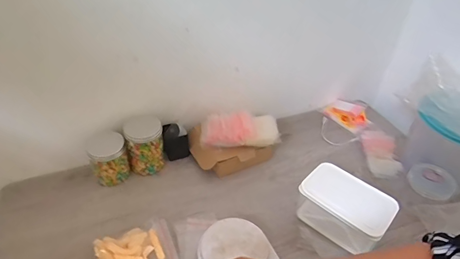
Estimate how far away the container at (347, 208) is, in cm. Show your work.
Opposite edges: (301, 181), (384, 233)
True size ~ 21.9 cm
Apparent size = sqrt((384 - 301)**2 + (233 - 181)**2) = 98 px
Focal length ~ 350 px
Depth = focal length * true size / apparent size = 350 * 21.9 / 98 = 78.2 cm
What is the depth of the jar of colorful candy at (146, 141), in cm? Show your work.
Opposite edges: (140, 115), (147, 175)
True size ~ 15.1 cm
Apparent size = sqrt((147 - 140)**2 + (175 - 115)**2) = 60 px
Depth = focal length * true size / apparent size = 350 * 15.1 / 60 = 88.1 cm
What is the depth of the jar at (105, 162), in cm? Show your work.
Opposite edges: (102, 132), (116, 184)
True size ~ 13.3 cm
Apparent size = sqrt((116 - 102)**2 + (184 - 132)**2) = 54 px
Depth = focal length * true size / apparent size = 350 * 13.3 / 54 = 86.2 cm
